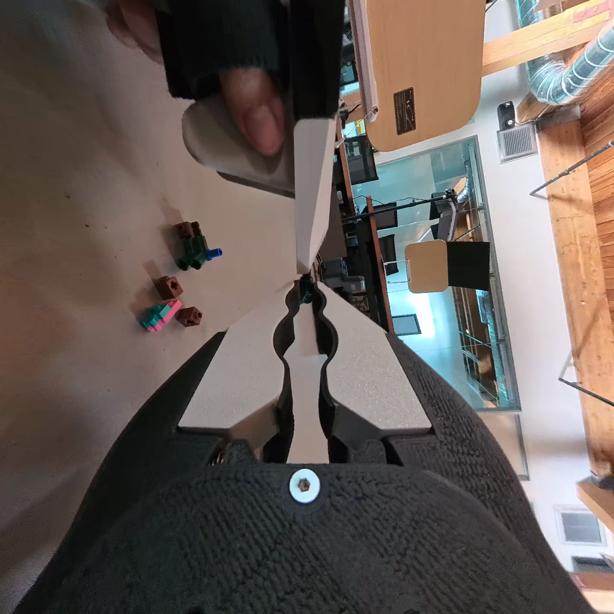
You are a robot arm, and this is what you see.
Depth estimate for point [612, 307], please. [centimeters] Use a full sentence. The range from the camera to point [612, 307] is 303.7 cm.
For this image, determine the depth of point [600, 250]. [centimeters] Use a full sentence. From the lens, point [600, 250] is about 306.9 cm away.
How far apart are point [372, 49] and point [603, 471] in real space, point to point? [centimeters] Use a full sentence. Point [372, 49] and point [603, 471] are 513.8 cm apart.
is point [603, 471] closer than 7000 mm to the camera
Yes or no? yes
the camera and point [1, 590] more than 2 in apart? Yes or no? yes
